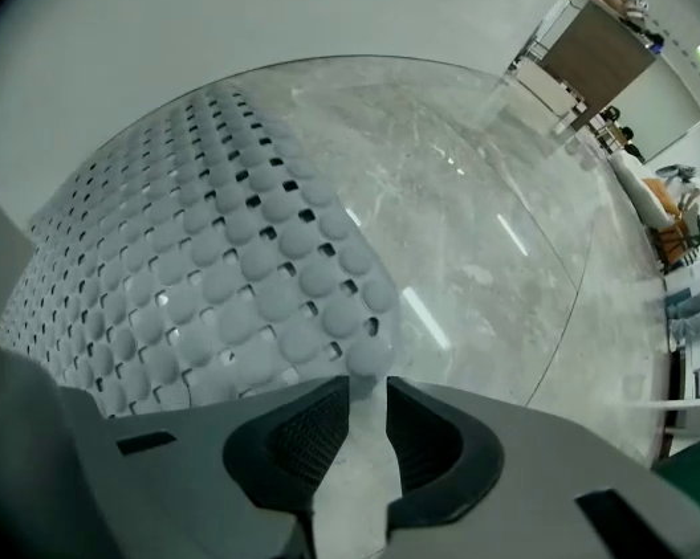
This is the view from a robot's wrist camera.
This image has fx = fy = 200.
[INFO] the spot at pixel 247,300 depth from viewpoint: 11.1 cm
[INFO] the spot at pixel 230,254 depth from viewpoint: 11.5 cm
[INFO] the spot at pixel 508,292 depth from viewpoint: 14.1 cm
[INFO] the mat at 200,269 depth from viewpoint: 11.2 cm
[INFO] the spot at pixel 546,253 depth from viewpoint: 16.5 cm
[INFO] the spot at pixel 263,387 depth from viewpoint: 10.2 cm
